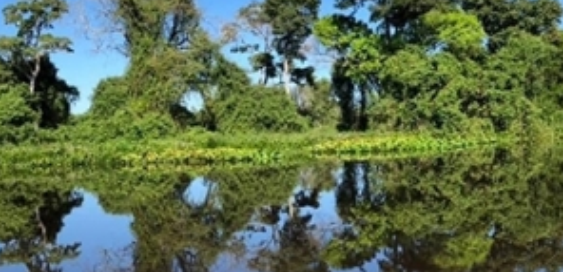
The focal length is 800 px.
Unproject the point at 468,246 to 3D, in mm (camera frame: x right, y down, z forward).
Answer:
(2292, 1351, 9879)

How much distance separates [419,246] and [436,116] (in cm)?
2077

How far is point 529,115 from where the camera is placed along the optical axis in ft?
103

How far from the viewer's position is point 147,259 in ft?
32.8

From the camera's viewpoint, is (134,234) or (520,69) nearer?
(134,234)

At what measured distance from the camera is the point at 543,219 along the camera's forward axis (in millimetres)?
11807

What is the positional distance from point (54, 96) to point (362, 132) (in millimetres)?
11914

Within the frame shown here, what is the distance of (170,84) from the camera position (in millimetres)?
30495

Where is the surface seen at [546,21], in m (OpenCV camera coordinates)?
(11.50, -4.95, 35.25)

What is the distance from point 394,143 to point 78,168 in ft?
35.3

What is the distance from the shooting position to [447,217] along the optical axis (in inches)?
480

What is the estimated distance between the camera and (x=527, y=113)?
31.3 m

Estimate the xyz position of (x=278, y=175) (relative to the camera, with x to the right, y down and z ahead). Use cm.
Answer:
(-8, 106, 2123)

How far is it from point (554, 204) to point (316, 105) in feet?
79.5

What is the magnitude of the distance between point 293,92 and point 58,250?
25329 millimetres

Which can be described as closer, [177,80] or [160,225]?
[160,225]

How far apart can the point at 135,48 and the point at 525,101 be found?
1520cm

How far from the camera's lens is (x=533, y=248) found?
9.76m

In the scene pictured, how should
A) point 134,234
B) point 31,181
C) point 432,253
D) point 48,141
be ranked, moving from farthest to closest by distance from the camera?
1. point 48,141
2. point 31,181
3. point 134,234
4. point 432,253

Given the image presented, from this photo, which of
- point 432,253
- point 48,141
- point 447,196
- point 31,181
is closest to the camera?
point 432,253

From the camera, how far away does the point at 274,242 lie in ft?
36.9

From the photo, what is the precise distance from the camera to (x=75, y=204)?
16.4m

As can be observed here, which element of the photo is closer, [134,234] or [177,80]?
[134,234]
